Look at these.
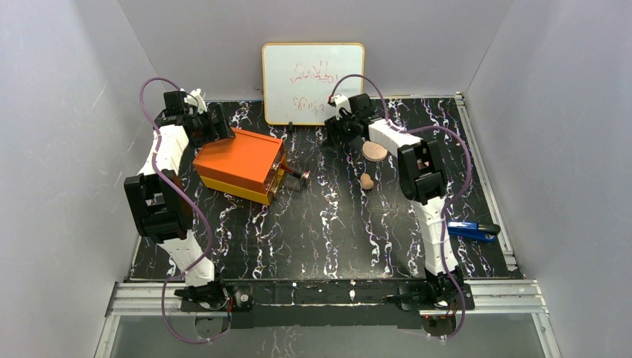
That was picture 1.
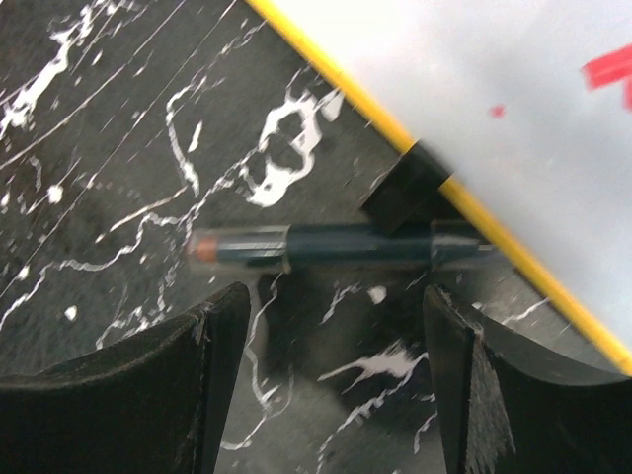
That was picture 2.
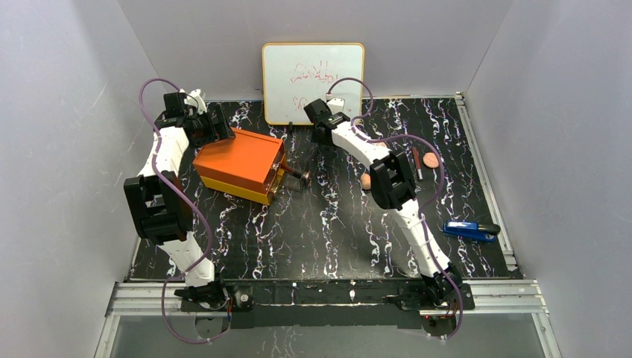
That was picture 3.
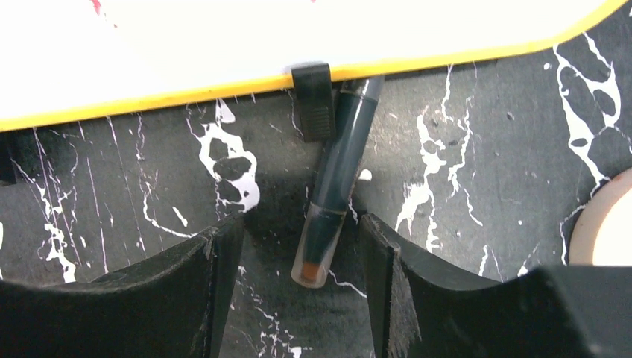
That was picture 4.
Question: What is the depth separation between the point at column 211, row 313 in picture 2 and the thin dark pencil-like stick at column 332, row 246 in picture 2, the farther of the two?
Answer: 3.0 cm

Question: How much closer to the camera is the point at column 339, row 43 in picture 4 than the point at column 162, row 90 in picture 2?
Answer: 6.6 cm

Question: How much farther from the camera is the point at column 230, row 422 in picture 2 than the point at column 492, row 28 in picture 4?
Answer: 6.6 cm

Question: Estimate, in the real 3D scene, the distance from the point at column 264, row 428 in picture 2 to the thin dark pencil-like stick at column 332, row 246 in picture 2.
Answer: 7.8 cm

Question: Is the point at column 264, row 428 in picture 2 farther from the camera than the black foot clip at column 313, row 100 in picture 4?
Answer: yes

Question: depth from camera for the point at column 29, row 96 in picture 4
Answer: 11.3 cm

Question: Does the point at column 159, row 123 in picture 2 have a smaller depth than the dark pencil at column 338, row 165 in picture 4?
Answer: no

